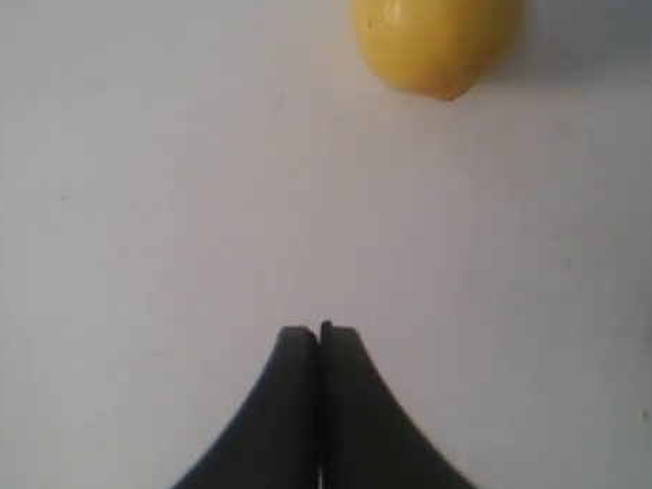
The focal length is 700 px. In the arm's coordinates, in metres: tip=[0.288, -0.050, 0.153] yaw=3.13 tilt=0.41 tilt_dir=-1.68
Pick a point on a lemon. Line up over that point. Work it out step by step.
Lemon: pixel (438, 12)
Spot straight below the gripper: (297, 294)
Offset right in the picture ≈ 0.043 m
Offset up in the picture ≈ 0.093 m
Picture right, in the arm's axes = (cos(yaw), sin(yaw)) = (cos(3.13), sin(3.13)) = (-1.000, 0.012)
Picture up, in the arm's axes = (-sin(yaw), cos(yaw)) = (-0.012, -1.000)
Move = offset right · picture right + offset up · picture up = 0.043 · (-1.000, 0.012) + 0.093 · (-0.012, -1.000) = (-0.044, -0.092) m
Goal = tip + move = (0.288, -0.050) + (-0.044, -0.092) = (0.244, -0.142) m
Length of the move = √((-0.044)² + (-0.092)²) = 0.102 m
Lined up already (within 0.02 m)? 0.102 ≥ 0.02, so no
